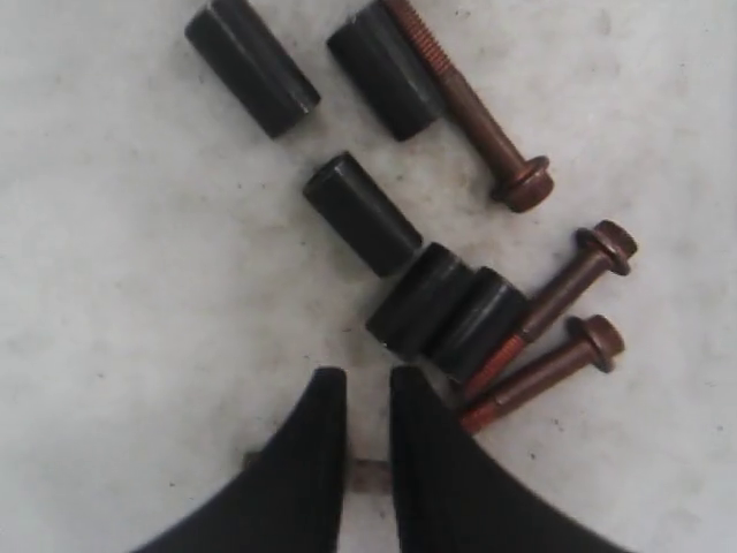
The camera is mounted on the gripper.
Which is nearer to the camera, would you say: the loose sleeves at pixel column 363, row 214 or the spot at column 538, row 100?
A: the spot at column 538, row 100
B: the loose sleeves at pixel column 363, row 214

B: the loose sleeves at pixel column 363, row 214

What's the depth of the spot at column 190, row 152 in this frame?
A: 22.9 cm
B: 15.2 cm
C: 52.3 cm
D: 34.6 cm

B: 15.2 cm

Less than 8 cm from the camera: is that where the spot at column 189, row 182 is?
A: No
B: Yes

A: No

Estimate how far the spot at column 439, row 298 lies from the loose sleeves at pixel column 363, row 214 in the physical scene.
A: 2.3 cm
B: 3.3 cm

B: 3.3 cm

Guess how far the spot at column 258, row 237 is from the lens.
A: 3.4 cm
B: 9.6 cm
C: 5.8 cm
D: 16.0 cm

D: 16.0 cm

